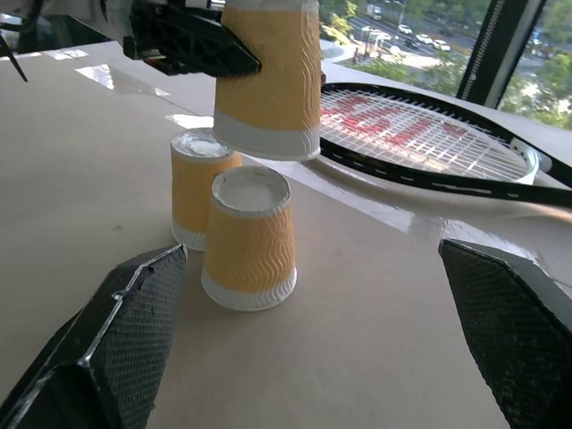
- Estimate the distance from the camera to the point at (522, 201). Round it.
- ~0.37 m
- closer one? the point at (507, 288) / the point at (334, 391)
- The point at (507, 288)
- The point at (452, 162) — depth? Round it.
- ~0.40 m
- Report the depth value at the point at (340, 105). Round it.
- ~0.52 m
- Please tell me the depth of the point at (268, 390) as seen from the camera. Round it.
- ~0.22 m
- what is distance between the point at (287, 103) and the point at (522, 201)
Round it.
- ~0.31 m
